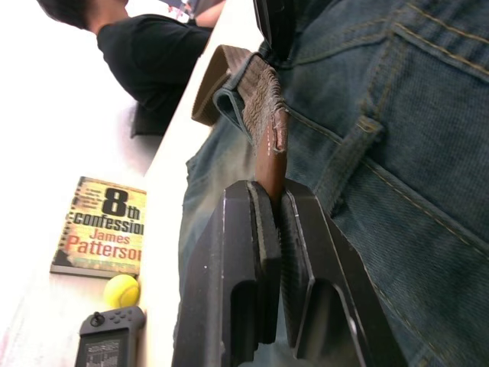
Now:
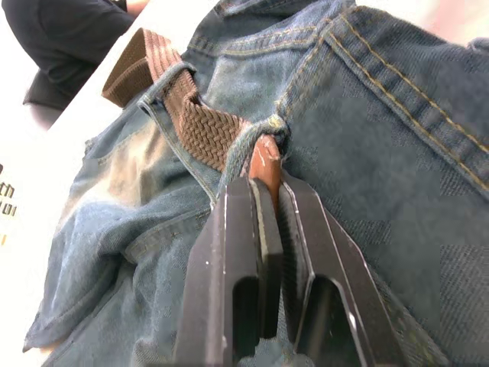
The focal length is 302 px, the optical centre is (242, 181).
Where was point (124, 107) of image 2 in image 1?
[214, 125]
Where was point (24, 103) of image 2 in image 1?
[132, 137]
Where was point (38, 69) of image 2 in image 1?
[137, 103]
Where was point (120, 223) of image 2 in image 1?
hidden
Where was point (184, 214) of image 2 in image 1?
hidden
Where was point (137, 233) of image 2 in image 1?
hidden
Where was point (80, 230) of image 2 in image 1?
hidden
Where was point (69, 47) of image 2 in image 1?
[159, 77]
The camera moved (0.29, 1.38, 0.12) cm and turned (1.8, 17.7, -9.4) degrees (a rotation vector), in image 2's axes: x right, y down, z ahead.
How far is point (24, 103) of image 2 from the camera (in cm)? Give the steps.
Match in image 1: (132, 137)
Lens distortion: small
Corrected for the turn = (132, 137) rotated by (-1.8, -17.7, 9.4) degrees = (20, 111)
Disparity in y = 111 - 103 = 8 px, too small to triangulate
Estimated depth: about 80.2 cm
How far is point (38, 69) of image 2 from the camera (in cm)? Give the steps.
Match in image 1: (137, 103)
Lens distortion: small
Corrected for the turn = (137, 103) rotated by (-1.8, -17.7, 9.4) degrees = (35, 74)
Disparity in y = 74 - 69 = 5 px, too small to triangulate
Estimated depth: about 88.2 cm
